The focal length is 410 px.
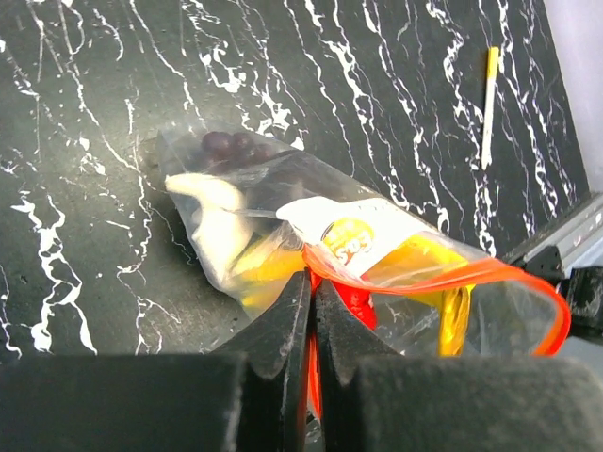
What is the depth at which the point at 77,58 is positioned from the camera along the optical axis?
31.3cm

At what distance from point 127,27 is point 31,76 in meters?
0.08

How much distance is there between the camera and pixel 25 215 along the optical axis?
0.977ft

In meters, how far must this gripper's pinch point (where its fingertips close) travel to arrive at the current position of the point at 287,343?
0.07

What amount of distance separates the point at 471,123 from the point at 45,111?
1.517 ft

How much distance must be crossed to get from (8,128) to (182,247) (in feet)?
0.48

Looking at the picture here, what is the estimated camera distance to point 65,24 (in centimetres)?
31.0

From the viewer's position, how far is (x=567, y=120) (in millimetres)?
622

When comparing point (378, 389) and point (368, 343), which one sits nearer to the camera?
point (378, 389)

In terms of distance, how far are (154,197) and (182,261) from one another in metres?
0.06

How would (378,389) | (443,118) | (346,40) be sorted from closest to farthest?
(378,389) → (346,40) → (443,118)

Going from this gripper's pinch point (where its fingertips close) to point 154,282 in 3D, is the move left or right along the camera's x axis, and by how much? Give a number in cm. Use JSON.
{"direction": "left", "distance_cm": 12.4}

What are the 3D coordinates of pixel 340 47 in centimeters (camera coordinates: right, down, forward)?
(4.1, -18.6, 42.4)

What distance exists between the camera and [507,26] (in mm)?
553

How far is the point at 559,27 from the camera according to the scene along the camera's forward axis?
609 millimetres

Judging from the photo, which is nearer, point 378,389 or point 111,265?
point 378,389

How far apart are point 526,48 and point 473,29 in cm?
11.4

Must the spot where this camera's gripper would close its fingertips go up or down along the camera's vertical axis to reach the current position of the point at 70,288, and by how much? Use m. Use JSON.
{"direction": "down", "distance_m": 0.027}

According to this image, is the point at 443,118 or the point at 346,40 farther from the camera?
the point at 443,118

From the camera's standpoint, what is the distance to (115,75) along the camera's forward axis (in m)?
0.33

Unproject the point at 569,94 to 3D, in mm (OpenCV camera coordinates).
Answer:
(427, -209, 626)

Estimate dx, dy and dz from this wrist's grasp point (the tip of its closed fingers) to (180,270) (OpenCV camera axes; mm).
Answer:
(-106, 18, 199)

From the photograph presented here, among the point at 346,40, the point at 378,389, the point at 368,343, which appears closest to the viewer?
the point at 378,389

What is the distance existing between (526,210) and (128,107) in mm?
525

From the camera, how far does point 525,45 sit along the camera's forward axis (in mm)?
572

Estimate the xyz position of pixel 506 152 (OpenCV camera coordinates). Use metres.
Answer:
(0.284, -0.102, 0.551)

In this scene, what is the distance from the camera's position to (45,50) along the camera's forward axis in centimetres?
30.4
